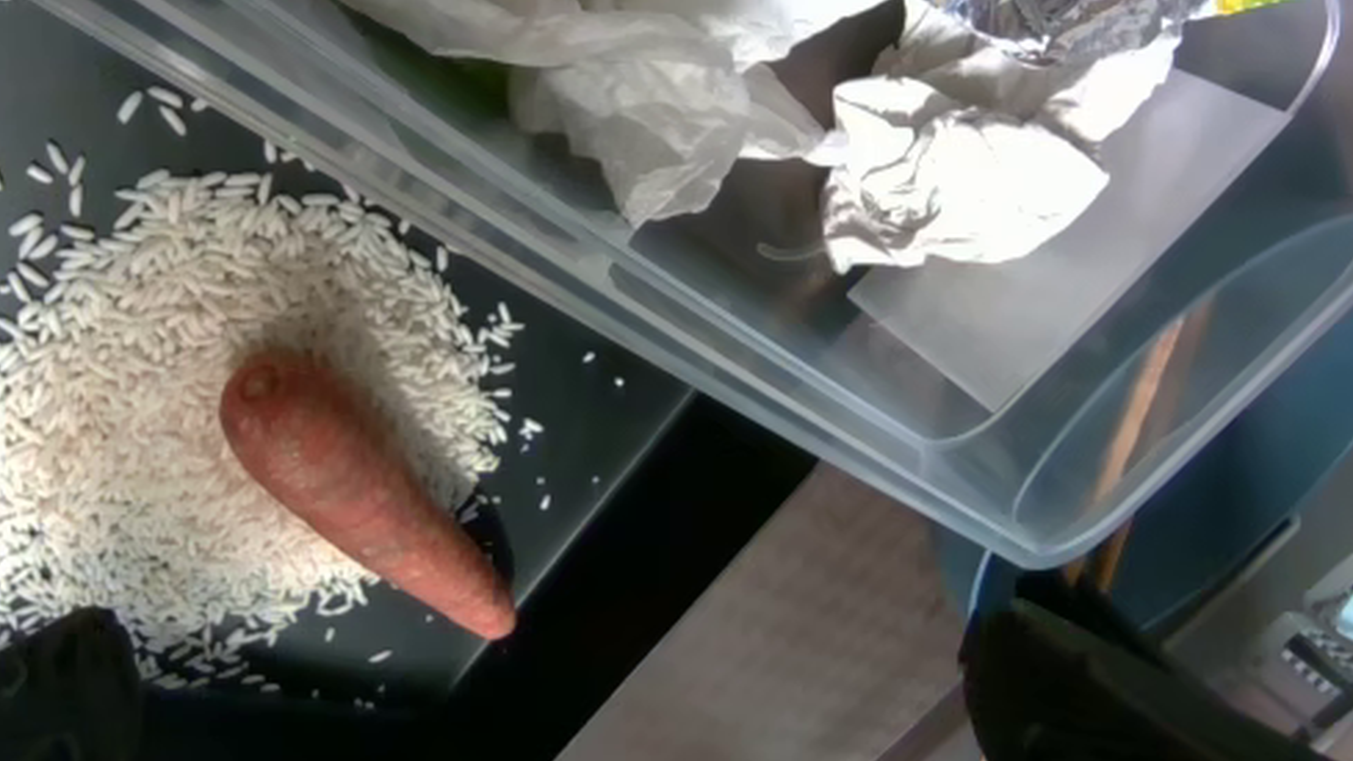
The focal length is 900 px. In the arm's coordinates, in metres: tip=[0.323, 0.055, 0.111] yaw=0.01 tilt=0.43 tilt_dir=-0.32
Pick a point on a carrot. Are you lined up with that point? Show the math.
Carrot: pixel (305, 433)
Going straight down, the gripper lands at: (313, 203)
Offset right in the image ≈ -0.011 m
Offset up in the image ≈ -0.036 m
Image right, in the arm's axes = (cos(yaw), sin(yaw)) = (cos(0.01), sin(0.01)) = (1.000, 0.010)
Image up, in the arm's axes = (-sin(yaw), cos(yaw)) = (-0.010, 1.000)
Move = offset right × image right + offset up × image up = -0.011 × (1.000, 0.010) + (-0.036) × (-0.010, 1.000) = (-0.011, -0.036) m
Goal = tip + move = (0.323, 0.055) + (-0.011, -0.036) = (0.312, 0.019) m
Distance to move = √((-0.011)² + (-0.036)²) = 0.038 m
Lined up (within 0.02 m)? 0.038 ≥ 0.02, so no
